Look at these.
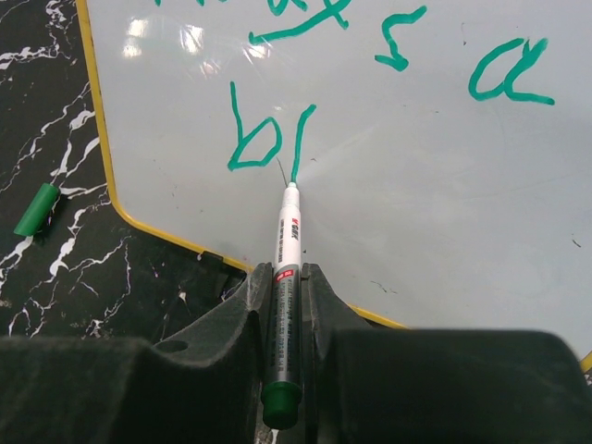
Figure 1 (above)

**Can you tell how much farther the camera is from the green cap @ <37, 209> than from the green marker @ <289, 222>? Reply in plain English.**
The gap is 127 millimeters.

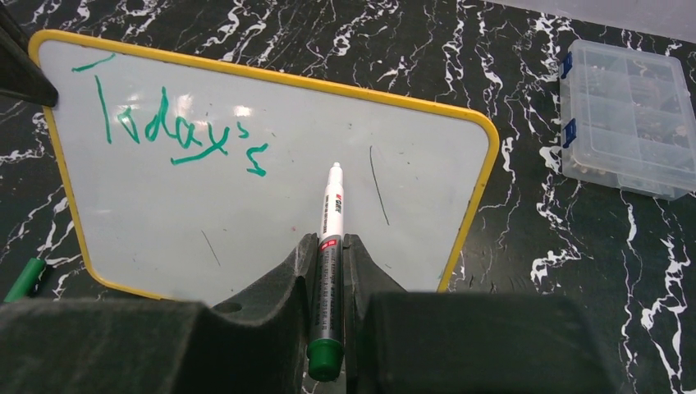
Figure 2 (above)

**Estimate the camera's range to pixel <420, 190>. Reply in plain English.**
Around 219 millimeters.

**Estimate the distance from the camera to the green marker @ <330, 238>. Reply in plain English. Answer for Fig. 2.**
It's 142 millimeters away.

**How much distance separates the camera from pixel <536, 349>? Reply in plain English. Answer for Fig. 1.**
It's roughly 32 millimeters from the lens.

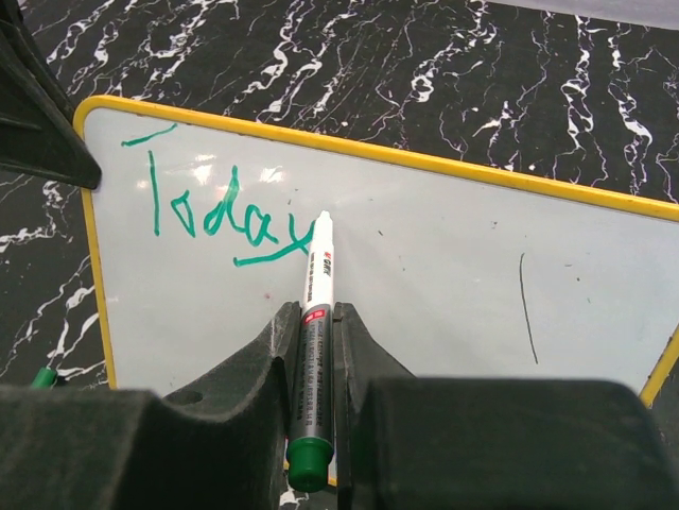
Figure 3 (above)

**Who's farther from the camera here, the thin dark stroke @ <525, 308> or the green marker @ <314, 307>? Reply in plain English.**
It's the thin dark stroke.

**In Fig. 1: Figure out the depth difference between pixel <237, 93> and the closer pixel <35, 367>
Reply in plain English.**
Roughly 159 millimeters.

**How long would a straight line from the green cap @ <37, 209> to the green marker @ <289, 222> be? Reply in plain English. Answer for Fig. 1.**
Around 226 millimeters.

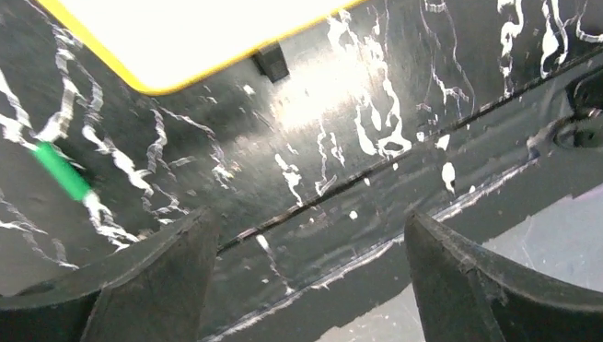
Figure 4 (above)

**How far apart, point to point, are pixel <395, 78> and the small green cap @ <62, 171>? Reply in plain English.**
About 237 millimeters.

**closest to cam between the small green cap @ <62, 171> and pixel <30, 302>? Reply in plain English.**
Pixel <30, 302>, I think.

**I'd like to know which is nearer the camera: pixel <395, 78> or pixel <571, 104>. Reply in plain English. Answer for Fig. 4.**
Pixel <395, 78> is closer.

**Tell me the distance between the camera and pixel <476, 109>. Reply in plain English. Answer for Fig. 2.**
Pixel <476, 109> sits about 459 millimeters away.

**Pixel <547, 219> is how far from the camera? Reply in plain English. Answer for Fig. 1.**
168 millimeters from the camera.

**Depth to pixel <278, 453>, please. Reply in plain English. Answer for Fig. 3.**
It's roughly 93 millimeters from the lens.

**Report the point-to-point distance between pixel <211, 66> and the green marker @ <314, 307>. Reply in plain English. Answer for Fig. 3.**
About 480 millimeters.

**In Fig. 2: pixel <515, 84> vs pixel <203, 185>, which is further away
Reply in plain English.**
I think pixel <515, 84>.

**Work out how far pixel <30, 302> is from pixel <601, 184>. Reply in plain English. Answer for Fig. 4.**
approx 467 millimeters

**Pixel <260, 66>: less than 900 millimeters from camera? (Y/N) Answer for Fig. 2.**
Y

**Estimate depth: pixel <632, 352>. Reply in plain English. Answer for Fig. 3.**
I'd estimate 195 millimeters.

